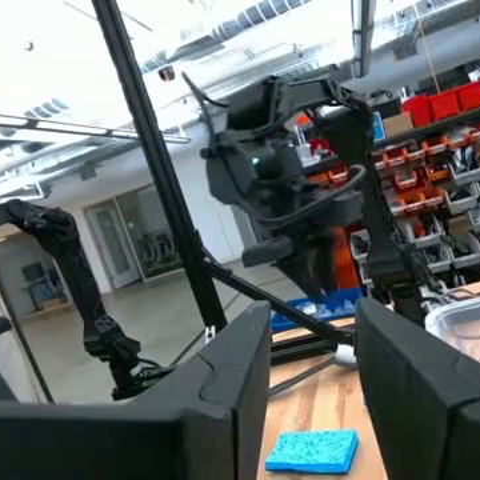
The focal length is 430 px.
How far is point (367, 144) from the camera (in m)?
0.714
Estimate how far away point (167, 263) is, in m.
5.124
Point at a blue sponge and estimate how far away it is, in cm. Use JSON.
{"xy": [311, 452], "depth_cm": 50.9}
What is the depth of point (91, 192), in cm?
516.1
